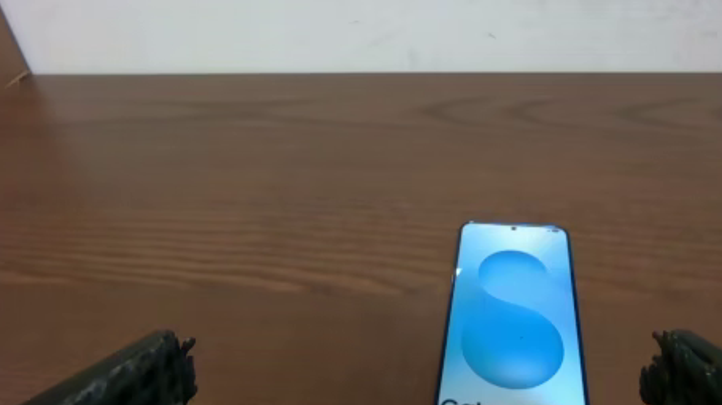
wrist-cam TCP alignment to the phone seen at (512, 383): 5 centimetres to the right, 14 centimetres down
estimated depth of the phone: 26 centimetres
